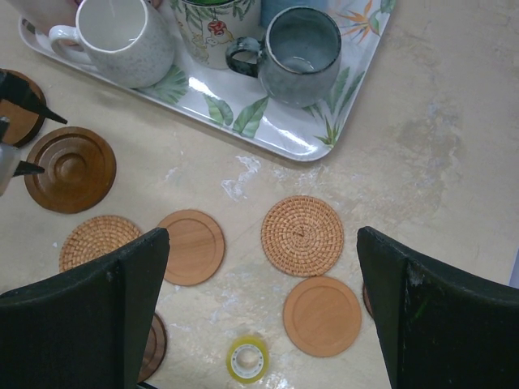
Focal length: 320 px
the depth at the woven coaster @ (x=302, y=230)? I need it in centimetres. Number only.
38.7
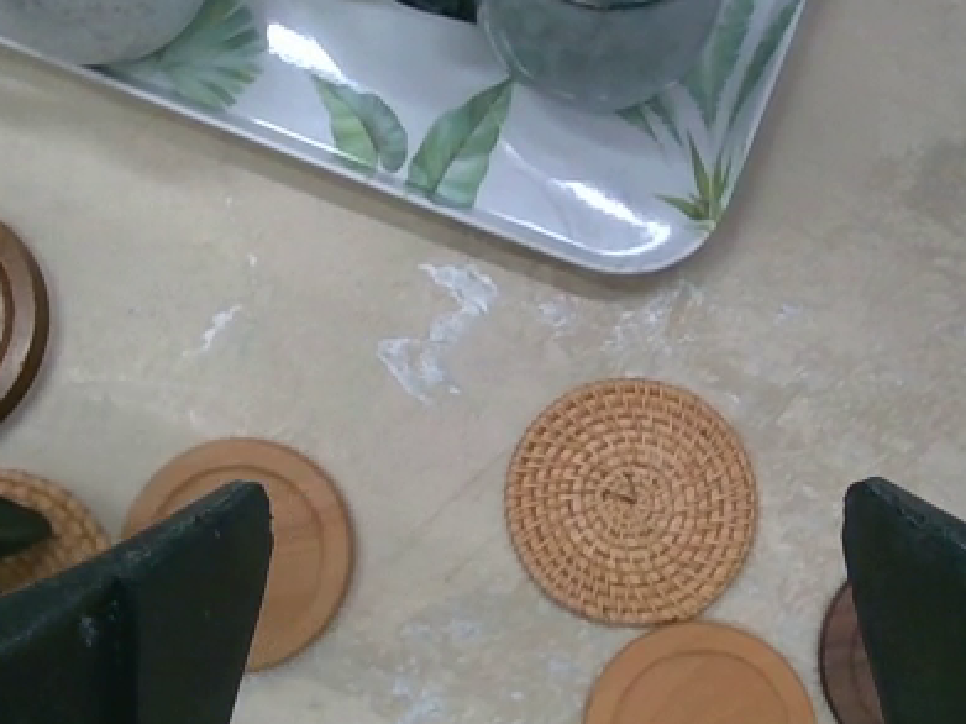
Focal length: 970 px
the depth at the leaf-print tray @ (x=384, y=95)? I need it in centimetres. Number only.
40.8
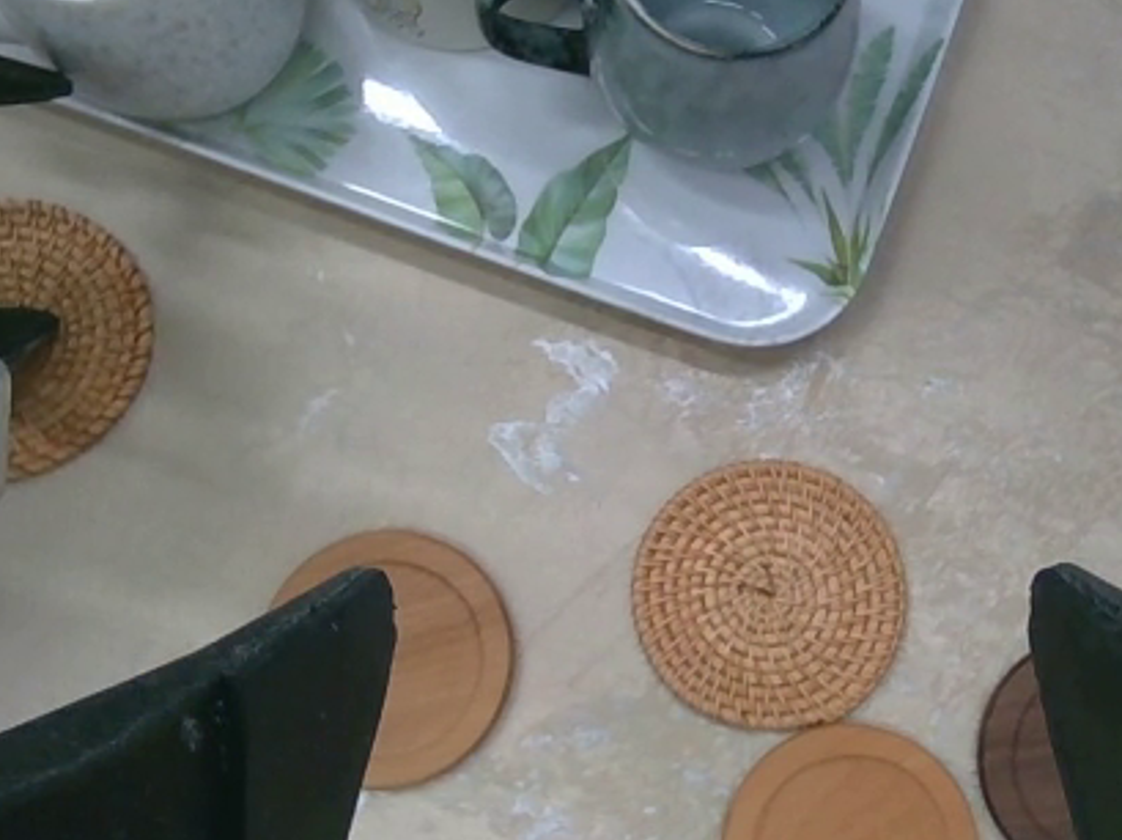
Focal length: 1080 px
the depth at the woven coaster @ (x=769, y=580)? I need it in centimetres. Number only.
39.3
